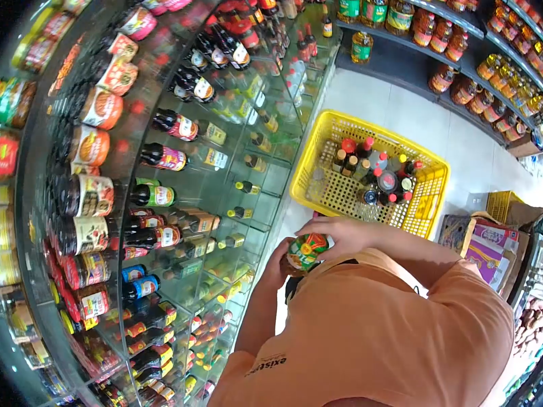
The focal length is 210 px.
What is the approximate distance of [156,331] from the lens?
1.824ft

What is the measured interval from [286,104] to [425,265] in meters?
0.994

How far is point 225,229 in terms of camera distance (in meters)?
1.362

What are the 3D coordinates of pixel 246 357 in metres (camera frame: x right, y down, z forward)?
(-0.060, 0.342, 0.369)

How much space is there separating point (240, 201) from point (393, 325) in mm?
1328

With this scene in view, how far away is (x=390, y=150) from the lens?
833mm

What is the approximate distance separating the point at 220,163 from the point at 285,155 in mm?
599

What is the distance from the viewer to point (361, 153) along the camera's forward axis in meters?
0.816

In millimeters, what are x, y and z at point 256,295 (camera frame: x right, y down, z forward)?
(-40, 229, 482)

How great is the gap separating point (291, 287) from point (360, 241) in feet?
1.653

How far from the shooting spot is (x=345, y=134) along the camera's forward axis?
83.3cm

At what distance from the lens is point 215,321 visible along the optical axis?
1153mm

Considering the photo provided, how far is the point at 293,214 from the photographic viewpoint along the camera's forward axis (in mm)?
1609

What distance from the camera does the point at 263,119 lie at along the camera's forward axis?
3.110ft

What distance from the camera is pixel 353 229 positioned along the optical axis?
38.7cm

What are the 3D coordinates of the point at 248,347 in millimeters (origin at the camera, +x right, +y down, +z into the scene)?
(-67, 385, 461)
